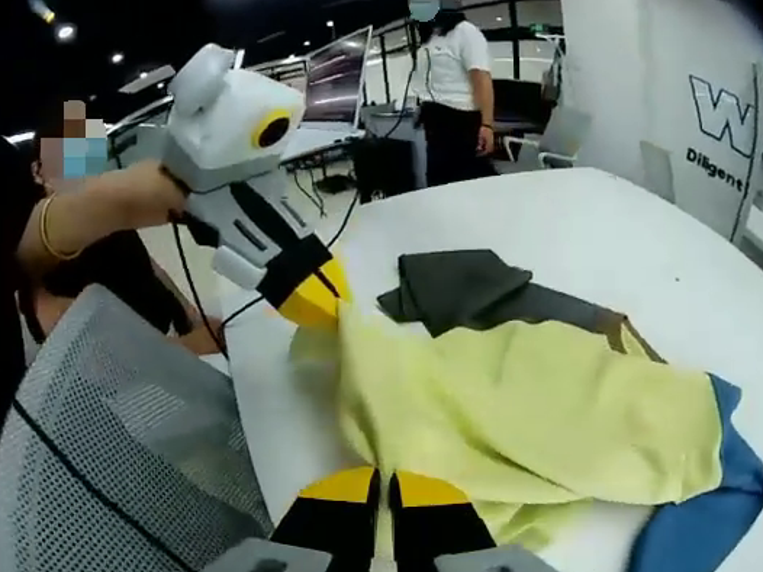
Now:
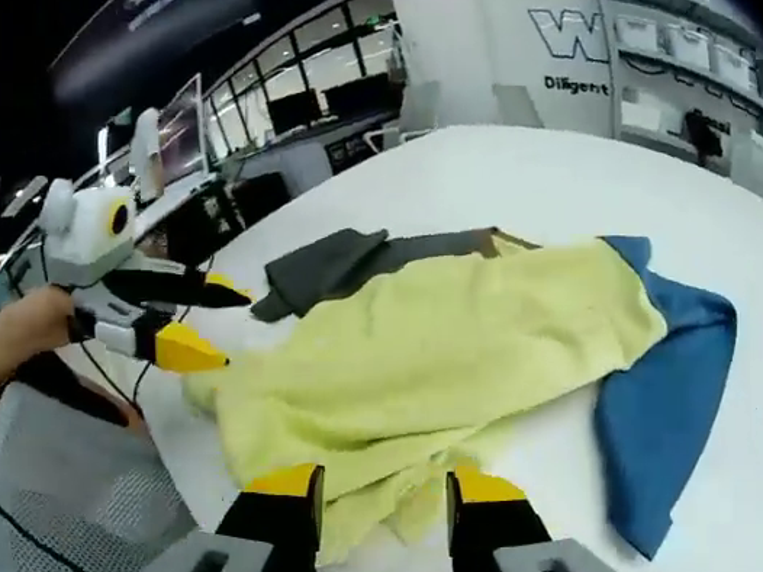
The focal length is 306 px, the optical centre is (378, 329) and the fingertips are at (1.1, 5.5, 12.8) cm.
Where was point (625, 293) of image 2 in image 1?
[706, 438]
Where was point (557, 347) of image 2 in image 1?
[641, 465]
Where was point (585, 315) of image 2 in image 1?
[671, 446]
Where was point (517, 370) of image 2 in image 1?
[605, 472]
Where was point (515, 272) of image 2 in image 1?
[635, 378]
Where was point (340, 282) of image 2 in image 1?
[479, 312]
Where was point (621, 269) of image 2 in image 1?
[712, 413]
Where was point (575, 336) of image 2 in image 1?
[661, 463]
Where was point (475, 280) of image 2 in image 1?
[600, 371]
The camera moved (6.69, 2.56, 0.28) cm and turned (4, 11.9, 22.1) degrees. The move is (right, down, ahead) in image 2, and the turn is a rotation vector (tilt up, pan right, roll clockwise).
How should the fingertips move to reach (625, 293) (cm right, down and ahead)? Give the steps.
Match in image 1: (706, 438)
Lens distortion: too large to triangulate
Depth ≈ 17.5 cm
Right of the camera ≈ 18.7 cm
Down from the camera ≈ -2.7 cm
From the fingertips = (right, down, depth) − fingertips = (18.7, -2.7, 17.5) − (1.1, 5.5, 12.8) = (17.6, -8.2, 4.7) cm
Between the fingers? no
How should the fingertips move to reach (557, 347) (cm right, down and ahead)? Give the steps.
Match in image 1: (641, 465)
Lens distortion: too large to triangulate
Depth ≈ 18.3 cm
Right of the camera ≈ 12.2 cm
Down from the camera ≈ 1.2 cm
From the fingertips = (right, down, depth) − fingertips = (12.2, 1.2, 18.3) − (1.1, 5.5, 12.8) = (11.1, -4.3, 5.5) cm
Between the fingers? no
